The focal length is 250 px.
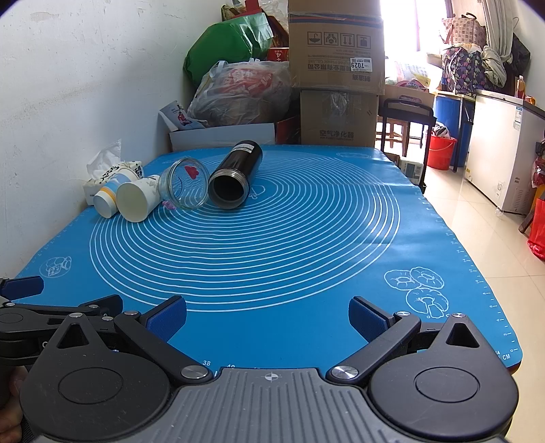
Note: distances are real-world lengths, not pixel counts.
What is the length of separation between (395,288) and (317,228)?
0.132 metres

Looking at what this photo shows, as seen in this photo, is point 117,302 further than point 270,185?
No

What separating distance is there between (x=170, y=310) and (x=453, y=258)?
0.304 meters

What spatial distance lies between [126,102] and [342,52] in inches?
23.04

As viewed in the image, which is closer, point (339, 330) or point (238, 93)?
point (339, 330)

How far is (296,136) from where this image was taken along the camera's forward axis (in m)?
0.802

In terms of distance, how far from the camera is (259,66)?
0.697 meters

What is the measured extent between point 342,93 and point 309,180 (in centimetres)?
38.7

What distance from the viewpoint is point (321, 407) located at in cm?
4.5

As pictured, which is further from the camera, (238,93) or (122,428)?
(238,93)

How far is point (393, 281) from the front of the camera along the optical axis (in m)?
0.233

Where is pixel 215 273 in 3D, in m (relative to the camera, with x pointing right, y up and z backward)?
(-0.060, -0.035, -0.261)

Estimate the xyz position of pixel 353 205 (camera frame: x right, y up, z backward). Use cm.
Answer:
(12.3, 5.1, -37.1)

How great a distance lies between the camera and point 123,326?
0.074 metres

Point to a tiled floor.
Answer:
[494, 239]

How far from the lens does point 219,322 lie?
0.207m

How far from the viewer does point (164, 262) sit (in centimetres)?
28.0

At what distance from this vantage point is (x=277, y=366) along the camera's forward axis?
0.170 metres
